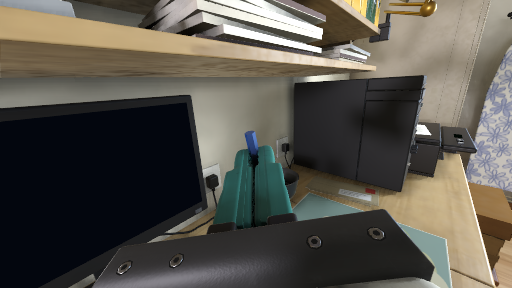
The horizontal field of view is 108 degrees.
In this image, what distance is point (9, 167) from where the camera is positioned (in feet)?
0.77

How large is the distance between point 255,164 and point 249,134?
0.03 meters

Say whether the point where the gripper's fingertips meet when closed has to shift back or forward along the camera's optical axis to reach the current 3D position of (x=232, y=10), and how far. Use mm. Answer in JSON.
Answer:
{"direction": "forward", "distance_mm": 75}

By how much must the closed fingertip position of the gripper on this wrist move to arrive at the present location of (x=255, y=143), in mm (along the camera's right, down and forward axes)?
(-1, -15, -14)

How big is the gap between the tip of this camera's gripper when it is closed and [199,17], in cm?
17.9

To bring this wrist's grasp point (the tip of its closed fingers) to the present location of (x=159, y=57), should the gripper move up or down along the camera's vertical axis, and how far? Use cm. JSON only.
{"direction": "up", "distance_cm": 10.2}

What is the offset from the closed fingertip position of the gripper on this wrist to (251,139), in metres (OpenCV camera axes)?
(-0.004, -0.018, -0.016)

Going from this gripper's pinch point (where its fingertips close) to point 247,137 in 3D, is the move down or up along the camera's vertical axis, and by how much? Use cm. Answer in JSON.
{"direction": "up", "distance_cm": 2.0}

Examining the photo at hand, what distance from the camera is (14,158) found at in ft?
0.78

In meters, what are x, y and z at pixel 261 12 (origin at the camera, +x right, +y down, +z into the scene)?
(0.008, -0.181, 0.257)

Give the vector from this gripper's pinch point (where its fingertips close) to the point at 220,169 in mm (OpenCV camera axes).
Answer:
(-120, 70, 470)

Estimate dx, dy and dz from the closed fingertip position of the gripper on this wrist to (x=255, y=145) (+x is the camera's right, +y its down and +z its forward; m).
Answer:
(-0.001, -0.014, -0.014)

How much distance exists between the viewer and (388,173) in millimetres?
656

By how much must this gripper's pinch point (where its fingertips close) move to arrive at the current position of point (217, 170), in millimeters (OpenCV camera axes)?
(-125, 71, 450)

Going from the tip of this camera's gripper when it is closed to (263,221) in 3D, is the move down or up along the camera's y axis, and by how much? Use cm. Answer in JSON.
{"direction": "down", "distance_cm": 1.8}

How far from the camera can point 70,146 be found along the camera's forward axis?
27.3cm

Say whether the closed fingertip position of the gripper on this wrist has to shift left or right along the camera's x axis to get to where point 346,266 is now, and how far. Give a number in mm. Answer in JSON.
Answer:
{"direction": "right", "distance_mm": 22}

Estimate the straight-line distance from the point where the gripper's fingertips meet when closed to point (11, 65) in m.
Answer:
0.26
